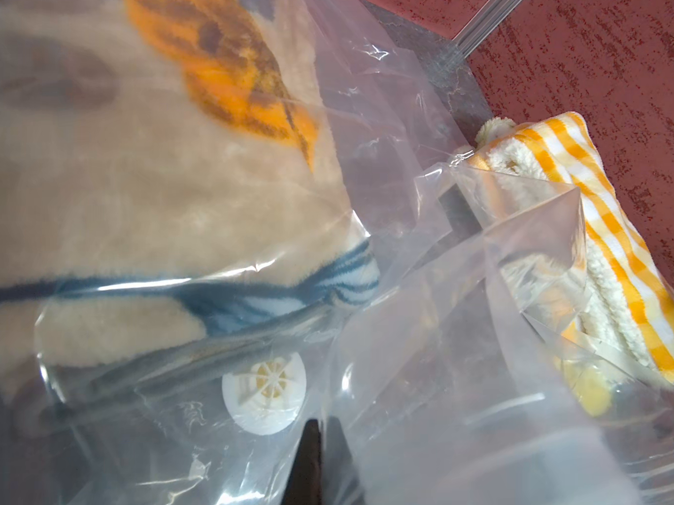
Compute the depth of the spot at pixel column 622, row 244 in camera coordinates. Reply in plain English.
The spot at pixel column 622, row 244 has a depth from the camera of 0.328 metres.
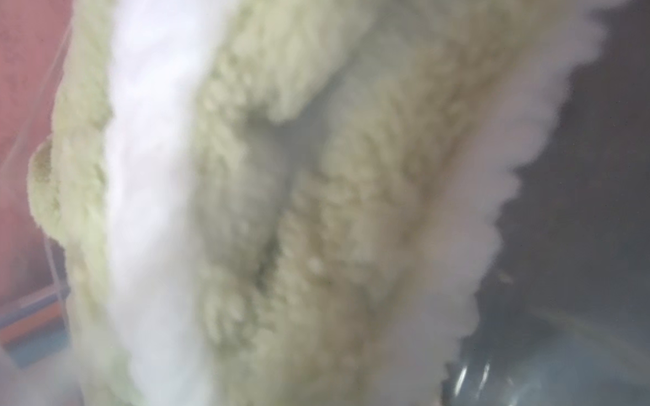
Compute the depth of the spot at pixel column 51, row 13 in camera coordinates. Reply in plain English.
The spot at pixel column 51, row 13 has a depth from the camera of 0.388 metres.
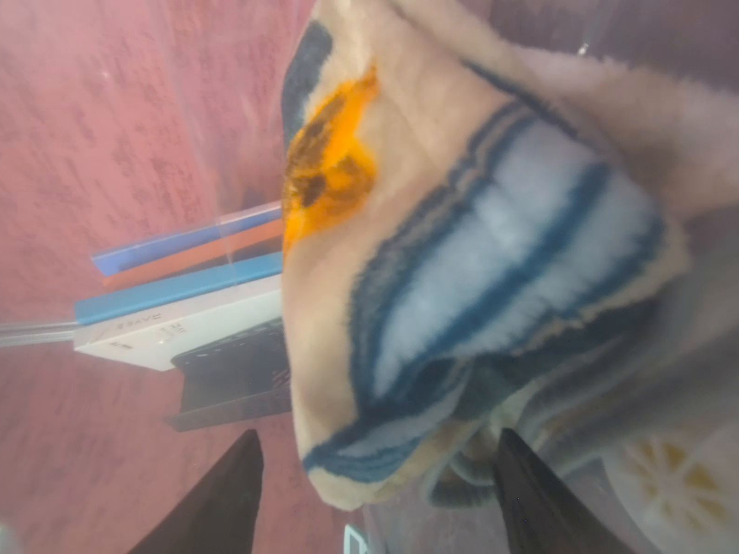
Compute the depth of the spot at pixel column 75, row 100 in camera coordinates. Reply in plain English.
The spot at pixel column 75, row 100 has a depth from the camera of 0.374 metres.
